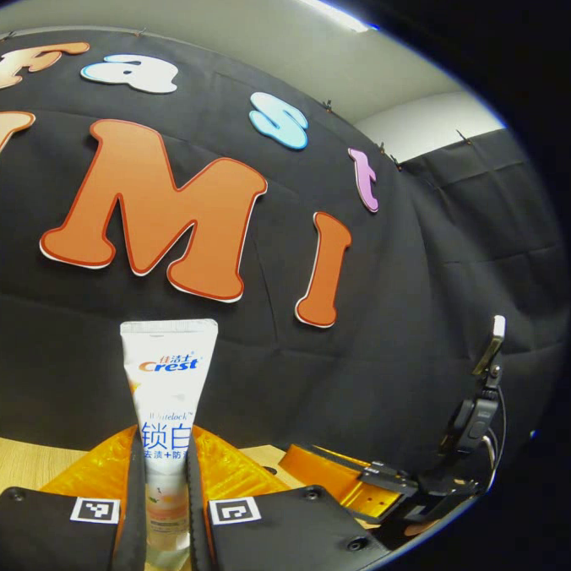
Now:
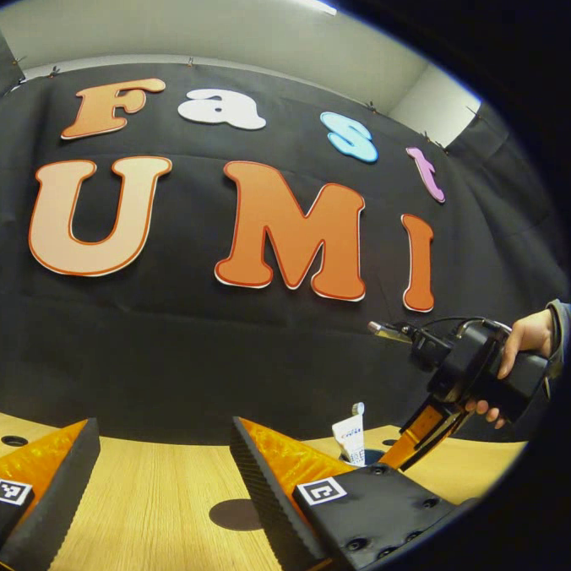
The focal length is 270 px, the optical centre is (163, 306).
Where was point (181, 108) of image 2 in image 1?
[86, 68]
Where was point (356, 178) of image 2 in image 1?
[267, 162]
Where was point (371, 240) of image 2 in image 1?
[265, 230]
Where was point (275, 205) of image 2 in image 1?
[140, 172]
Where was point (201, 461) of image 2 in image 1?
[23, 463]
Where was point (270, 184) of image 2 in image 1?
[143, 148]
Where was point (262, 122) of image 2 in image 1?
[172, 87]
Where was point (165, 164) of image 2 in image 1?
[28, 119]
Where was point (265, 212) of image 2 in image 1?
[123, 178]
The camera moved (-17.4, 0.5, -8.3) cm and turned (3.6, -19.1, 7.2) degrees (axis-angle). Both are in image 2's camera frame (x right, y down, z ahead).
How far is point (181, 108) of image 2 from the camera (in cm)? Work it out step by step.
Same point in image 1: (86, 68)
Lens distortion: too large to triangulate
Depth by eye ≈ 56.9 cm
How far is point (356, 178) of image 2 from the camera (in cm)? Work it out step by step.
Same point in image 1: (267, 162)
Lens distortion: too large to triangulate
Depth by eye ≈ 52.0 cm
